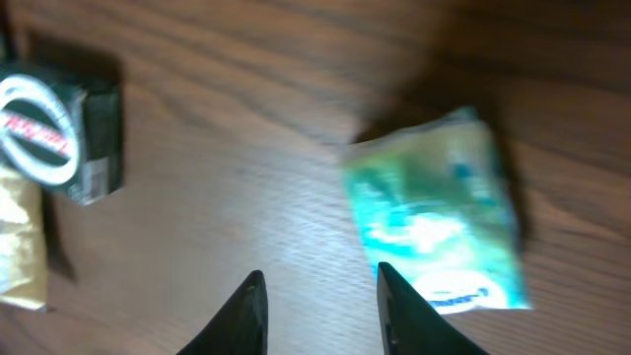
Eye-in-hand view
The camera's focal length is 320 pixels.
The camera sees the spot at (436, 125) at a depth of 11.2 cm.
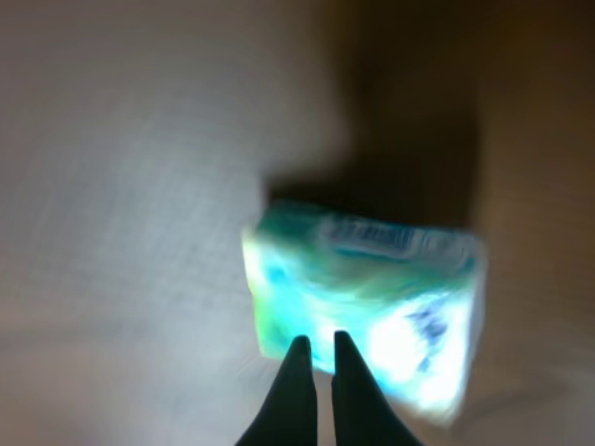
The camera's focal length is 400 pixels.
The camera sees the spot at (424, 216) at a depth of 15.4 cm.
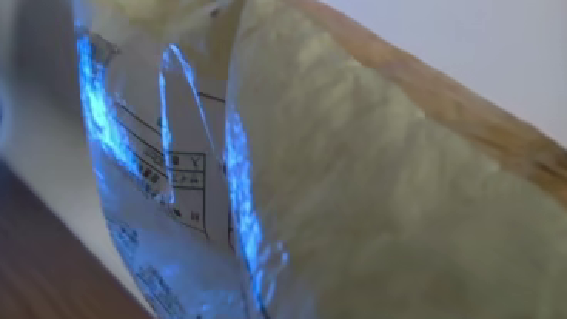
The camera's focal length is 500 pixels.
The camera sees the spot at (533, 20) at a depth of 23.0 cm.
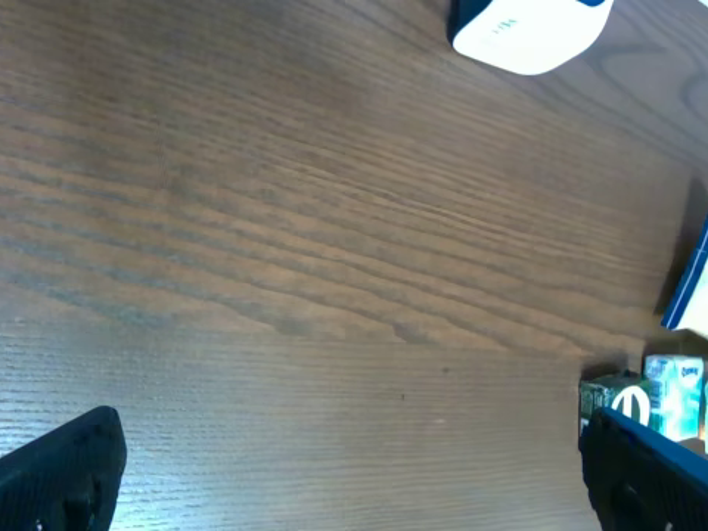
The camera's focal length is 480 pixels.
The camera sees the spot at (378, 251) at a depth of 30.5 cm.
